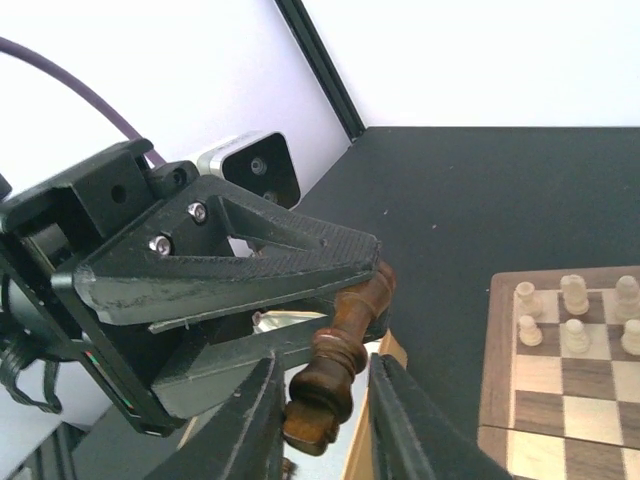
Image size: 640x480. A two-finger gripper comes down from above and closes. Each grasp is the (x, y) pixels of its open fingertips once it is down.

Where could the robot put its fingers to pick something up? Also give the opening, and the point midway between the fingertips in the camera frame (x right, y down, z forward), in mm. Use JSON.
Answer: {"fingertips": [[564, 316], [588, 287]], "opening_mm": 32, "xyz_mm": [205, 48, 305]}

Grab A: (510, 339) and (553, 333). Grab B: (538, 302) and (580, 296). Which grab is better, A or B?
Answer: A

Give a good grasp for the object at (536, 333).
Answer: [[505, 339], [558, 330]]

